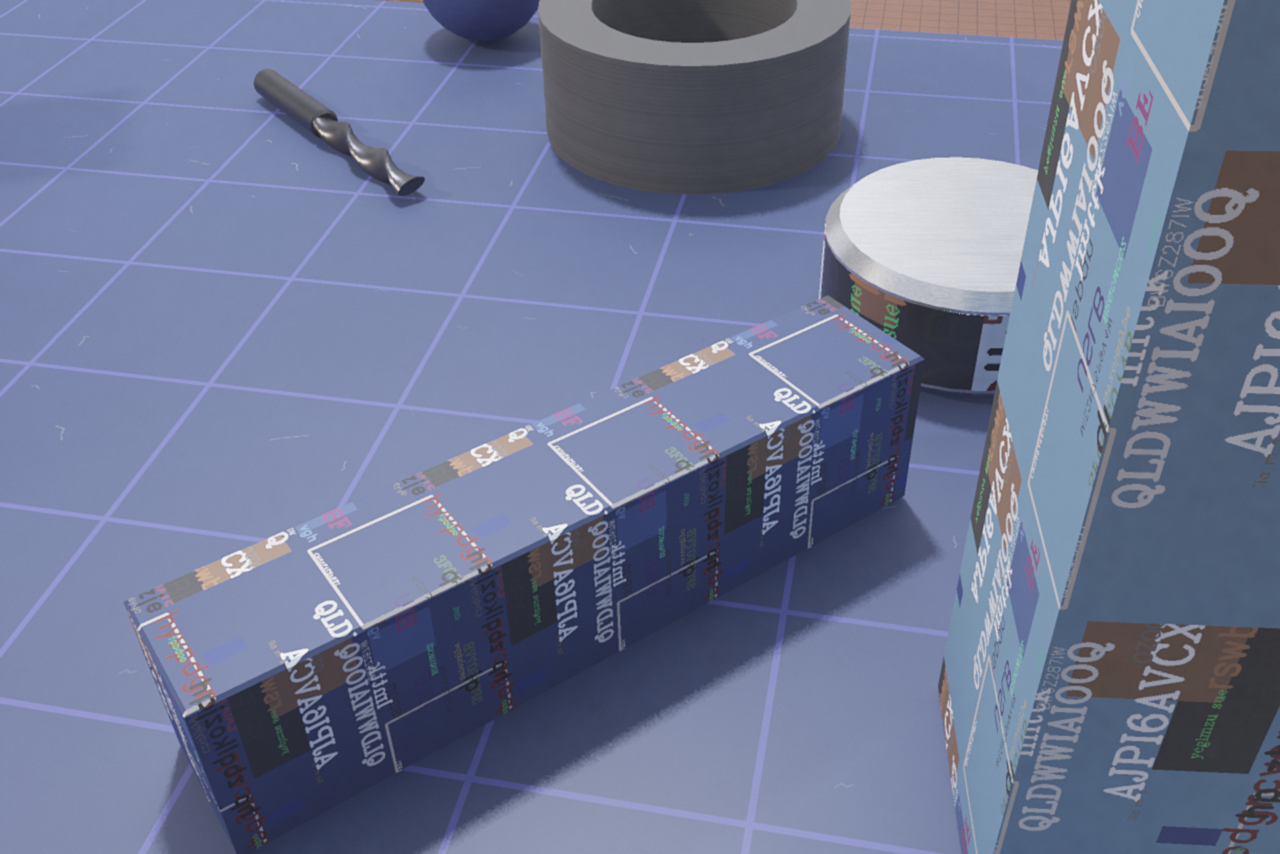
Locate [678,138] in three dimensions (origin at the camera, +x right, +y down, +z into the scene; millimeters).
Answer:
(13, -100, 442)

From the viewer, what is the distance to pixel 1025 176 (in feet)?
1.27

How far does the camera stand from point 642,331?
1.275ft

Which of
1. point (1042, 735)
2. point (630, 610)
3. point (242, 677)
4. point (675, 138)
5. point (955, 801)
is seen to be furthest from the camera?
point (675, 138)

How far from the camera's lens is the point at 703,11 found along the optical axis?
1.671 feet

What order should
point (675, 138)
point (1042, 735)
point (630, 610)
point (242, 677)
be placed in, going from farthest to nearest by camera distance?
point (675, 138)
point (630, 610)
point (242, 677)
point (1042, 735)

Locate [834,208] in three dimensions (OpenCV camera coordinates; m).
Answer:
(0.058, -0.065, 0.378)

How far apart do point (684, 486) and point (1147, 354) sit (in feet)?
0.43

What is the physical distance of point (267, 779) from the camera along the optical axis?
24.2 cm

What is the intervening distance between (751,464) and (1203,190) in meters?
0.15

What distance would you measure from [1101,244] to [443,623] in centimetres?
14.3

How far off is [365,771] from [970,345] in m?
0.19

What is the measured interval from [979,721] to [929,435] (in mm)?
126

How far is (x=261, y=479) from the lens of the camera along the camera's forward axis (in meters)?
0.34

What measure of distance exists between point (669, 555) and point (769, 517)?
29 millimetres

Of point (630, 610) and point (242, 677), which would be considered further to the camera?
point (630, 610)

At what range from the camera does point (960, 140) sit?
0.48m

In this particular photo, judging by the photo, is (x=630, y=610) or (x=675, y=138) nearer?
(x=630, y=610)

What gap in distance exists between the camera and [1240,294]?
14.6cm

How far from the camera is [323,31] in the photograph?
58.1cm

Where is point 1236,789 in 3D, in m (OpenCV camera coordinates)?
(0.095, 0.058, 0.203)

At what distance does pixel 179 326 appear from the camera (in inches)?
15.58
